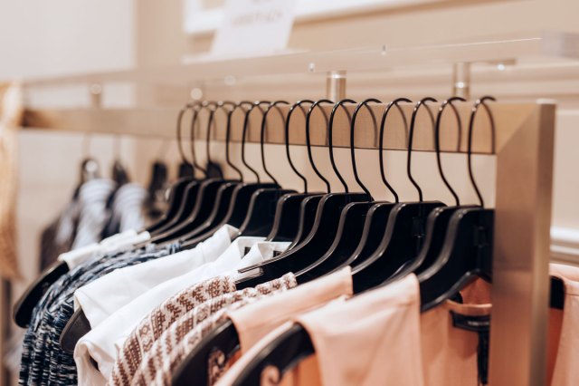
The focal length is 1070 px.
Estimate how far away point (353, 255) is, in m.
1.158
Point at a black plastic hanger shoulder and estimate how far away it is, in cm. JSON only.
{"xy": [310, 242], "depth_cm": 120.1}
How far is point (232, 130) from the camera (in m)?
1.368
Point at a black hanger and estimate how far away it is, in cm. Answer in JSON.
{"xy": [463, 240], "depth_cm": 109.8}
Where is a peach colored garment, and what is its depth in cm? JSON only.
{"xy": [287, 306], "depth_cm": 105.1}
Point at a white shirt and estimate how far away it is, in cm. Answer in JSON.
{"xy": [147, 277], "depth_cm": 126.0}
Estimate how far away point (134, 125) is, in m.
1.607
